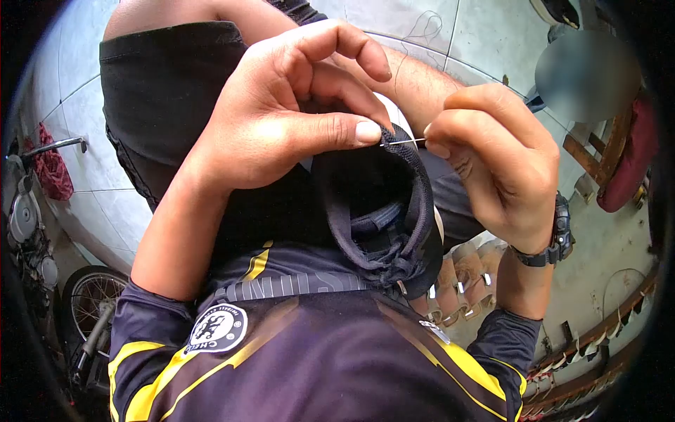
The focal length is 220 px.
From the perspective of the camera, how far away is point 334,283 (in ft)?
0.714

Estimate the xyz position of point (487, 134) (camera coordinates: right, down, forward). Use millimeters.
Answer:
(75, -35, 84)

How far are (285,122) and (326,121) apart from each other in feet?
0.077

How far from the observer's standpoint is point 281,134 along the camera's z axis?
9.9 centimetres

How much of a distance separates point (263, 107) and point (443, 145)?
10.9 centimetres

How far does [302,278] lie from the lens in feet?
0.691

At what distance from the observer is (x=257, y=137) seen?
3.91 inches

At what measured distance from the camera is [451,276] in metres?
0.606

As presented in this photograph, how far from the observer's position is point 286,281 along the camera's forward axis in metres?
0.206

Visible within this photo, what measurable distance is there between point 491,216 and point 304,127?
127mm

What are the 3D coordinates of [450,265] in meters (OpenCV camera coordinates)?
(0.382, 0.201, 0.635)

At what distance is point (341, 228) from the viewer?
7.17 inches

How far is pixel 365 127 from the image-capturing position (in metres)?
0.125

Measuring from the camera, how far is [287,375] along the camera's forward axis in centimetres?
10.8

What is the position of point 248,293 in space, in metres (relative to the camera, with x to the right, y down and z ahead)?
(-0.089, 0.090, 0.197)
